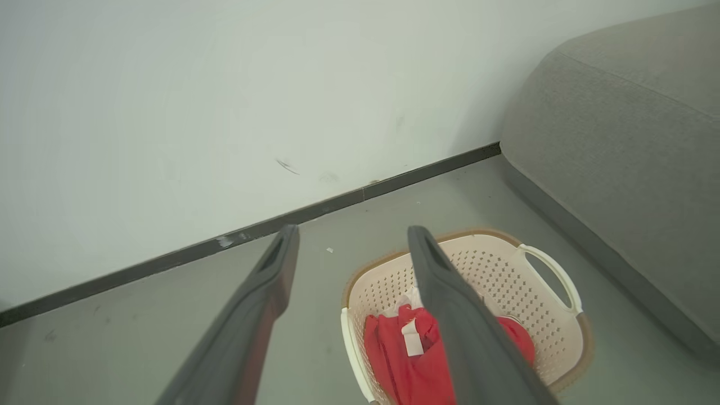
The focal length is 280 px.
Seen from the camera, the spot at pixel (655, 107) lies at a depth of 33.4 centimeters.
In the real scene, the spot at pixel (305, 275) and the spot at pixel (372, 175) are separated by 28.0 centimeters, point to point.
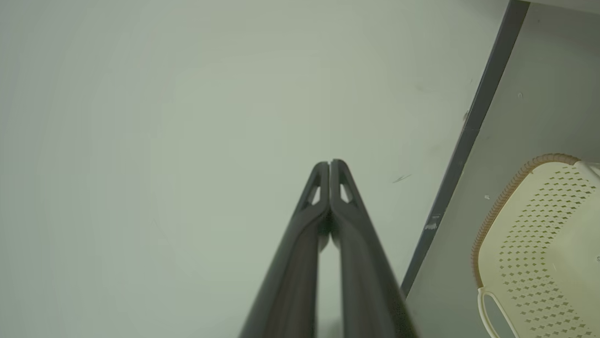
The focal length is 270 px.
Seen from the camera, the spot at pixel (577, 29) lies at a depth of 37.5 centimeters.
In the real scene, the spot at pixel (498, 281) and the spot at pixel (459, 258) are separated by 30.3 centimeters, point to point.
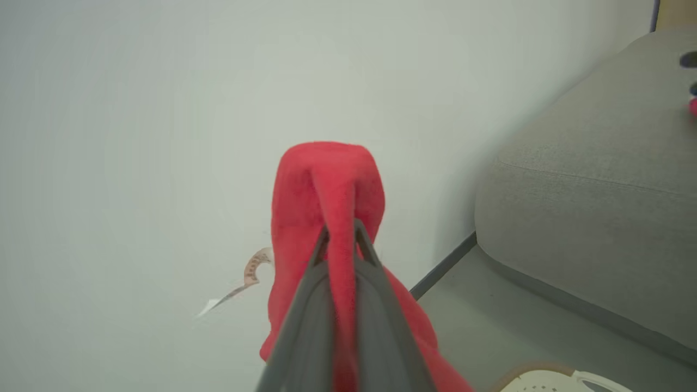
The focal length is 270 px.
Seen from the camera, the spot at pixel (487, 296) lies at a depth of 62.3 centimeters.
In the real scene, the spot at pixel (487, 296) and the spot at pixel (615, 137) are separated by 41.5 centimeters, point to point.
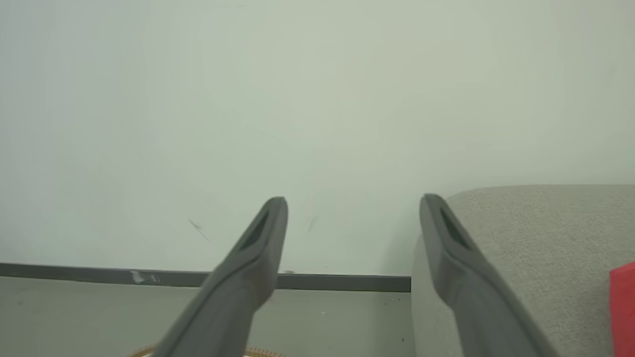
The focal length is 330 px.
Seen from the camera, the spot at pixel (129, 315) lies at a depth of 76.8 centimeters.
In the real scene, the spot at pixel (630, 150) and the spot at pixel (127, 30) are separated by 85.5 centimeters, point to point.
